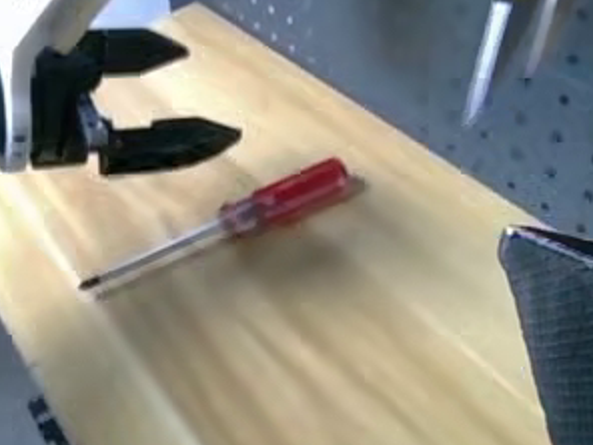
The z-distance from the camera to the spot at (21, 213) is 521 mm.
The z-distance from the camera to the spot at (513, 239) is 108 mm.
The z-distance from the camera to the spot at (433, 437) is 381 mm.
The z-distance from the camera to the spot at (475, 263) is 457 mm.
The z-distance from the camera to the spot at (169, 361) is 419 mm.
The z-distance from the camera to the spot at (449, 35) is 483 mm.
